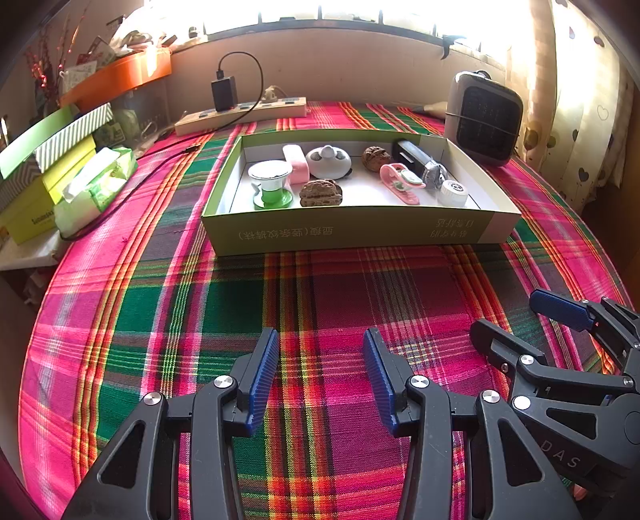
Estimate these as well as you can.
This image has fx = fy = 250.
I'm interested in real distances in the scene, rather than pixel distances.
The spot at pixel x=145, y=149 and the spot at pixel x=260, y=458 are twenty-one inches apart.
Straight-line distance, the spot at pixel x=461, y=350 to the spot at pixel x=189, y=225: nine inches.
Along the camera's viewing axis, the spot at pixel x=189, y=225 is seven inches out.
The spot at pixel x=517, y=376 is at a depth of three inches.
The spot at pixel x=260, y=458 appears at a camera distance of three inches.
